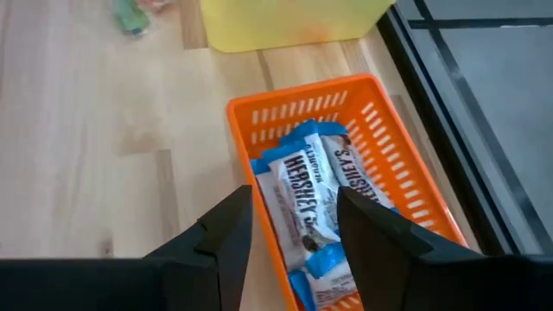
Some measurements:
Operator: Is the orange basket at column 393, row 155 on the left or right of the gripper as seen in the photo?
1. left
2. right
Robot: 2
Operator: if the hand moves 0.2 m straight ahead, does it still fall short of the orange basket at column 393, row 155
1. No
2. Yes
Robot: 1
